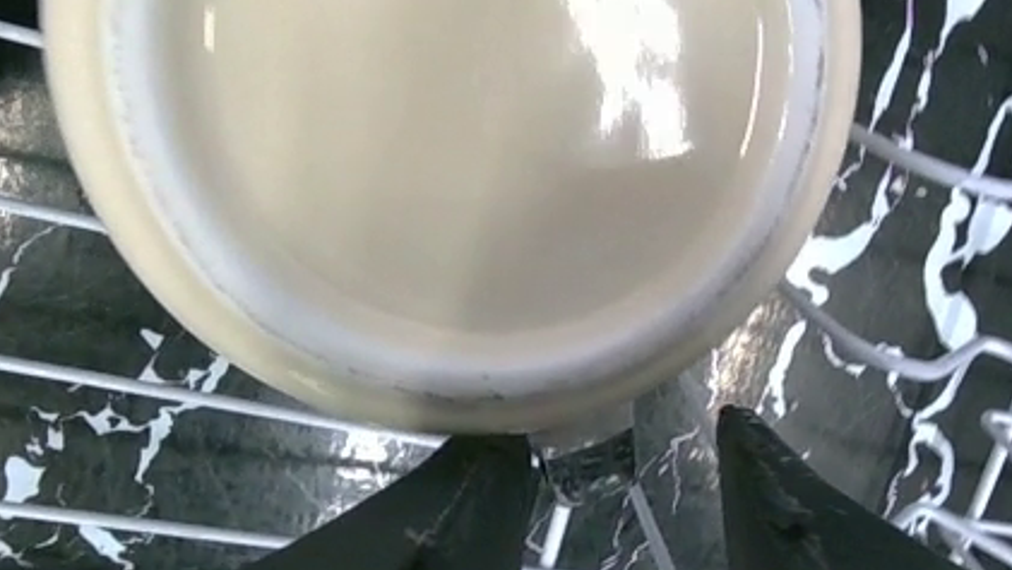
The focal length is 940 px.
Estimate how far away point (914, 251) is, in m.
0.241
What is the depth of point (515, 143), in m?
0.095
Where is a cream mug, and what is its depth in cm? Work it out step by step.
Pixel: (450, 32)
Endpoints: (51, 78), (856, 78)
Span in pixels = 856 - 51 = 805 px
Physical span ~ 8.0 cm
Distance from the camera = focal length * physical span / span in pixels = 940 * 8.0 / 805 = 9.3 cm
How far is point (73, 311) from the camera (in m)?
0.189
